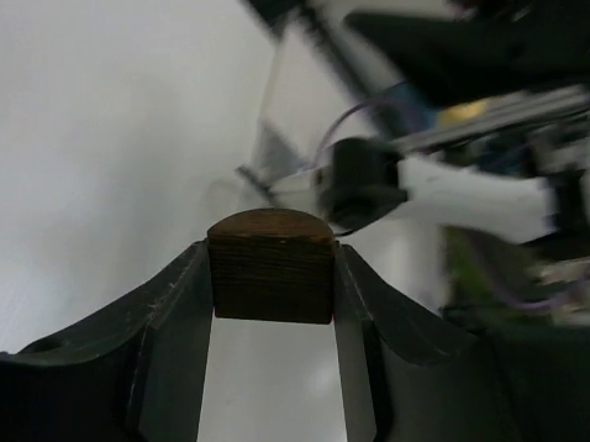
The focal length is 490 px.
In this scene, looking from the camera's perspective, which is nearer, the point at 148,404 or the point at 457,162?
the point at 148,404

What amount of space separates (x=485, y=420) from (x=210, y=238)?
0.104 m

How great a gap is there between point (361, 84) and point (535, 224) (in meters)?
0.489

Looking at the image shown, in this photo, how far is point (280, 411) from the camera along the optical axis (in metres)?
0.534

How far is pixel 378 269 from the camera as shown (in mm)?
825

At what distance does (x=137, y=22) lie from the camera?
46.6 centimetres

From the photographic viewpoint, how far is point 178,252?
1.507 feet

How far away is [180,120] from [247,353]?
24.9 cm

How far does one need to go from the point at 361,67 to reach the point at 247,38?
37.9cm

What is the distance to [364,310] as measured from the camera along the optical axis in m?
0.090

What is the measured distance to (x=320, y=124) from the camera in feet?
2.426

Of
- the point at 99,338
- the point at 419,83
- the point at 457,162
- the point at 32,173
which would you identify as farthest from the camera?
the point at 457,162

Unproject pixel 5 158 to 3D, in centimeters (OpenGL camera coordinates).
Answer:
(-20.5, 4.4, -33.7)

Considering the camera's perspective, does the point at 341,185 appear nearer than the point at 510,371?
No

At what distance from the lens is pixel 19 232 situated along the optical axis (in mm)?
337

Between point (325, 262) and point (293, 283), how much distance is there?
11mm

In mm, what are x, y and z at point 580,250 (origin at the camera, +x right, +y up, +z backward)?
(321, -32, -543)

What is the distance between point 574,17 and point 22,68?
0.365m

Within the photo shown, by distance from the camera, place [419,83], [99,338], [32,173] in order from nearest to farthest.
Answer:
[99,338], [419,83], [32,173]

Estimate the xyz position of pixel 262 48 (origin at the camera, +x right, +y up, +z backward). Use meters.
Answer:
(-0.045, 0.237, -0.651)

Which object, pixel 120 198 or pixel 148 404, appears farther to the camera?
pixel 120 198

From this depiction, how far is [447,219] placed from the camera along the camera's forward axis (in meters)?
0.522

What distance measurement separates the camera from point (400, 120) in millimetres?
1001
